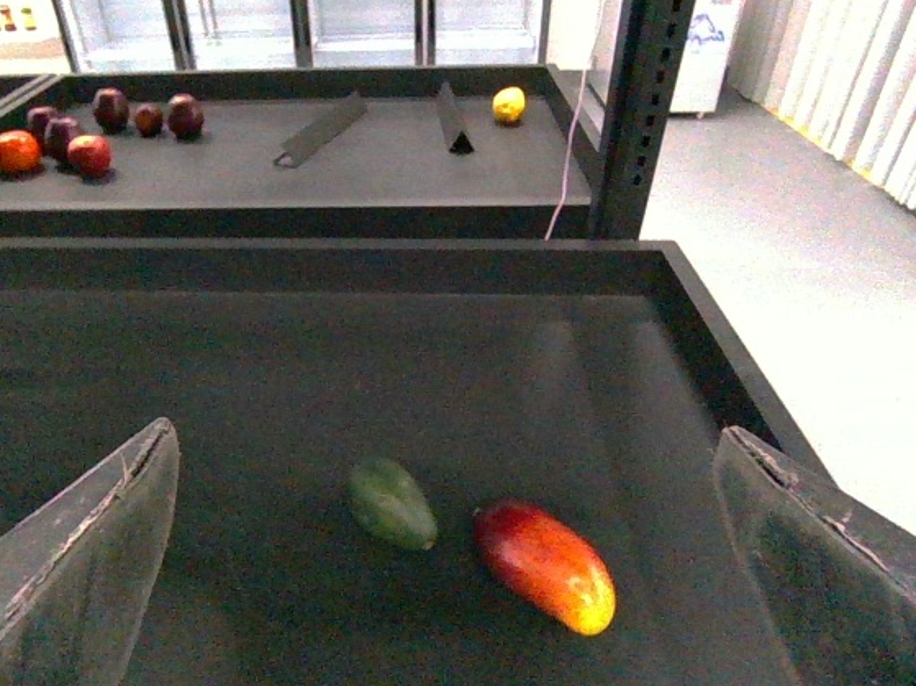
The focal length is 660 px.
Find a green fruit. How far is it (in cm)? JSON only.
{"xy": [392, 505], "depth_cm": 52.9}
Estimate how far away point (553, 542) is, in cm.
48.7
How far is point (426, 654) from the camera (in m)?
0.462
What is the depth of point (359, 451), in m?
0.626
